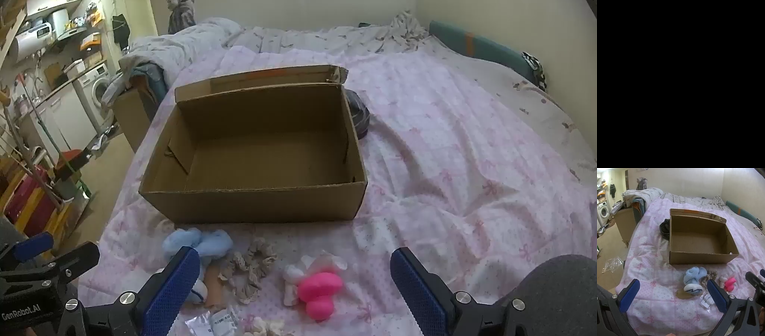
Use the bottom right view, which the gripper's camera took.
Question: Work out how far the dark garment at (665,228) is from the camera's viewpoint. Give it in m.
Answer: It's roughly 0.408m from the lens.

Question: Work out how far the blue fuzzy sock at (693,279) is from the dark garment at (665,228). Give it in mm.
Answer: Somewhere around 305mm.

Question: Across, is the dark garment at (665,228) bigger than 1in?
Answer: yes

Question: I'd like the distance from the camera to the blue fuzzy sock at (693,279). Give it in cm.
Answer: Depth: 21.6cm.

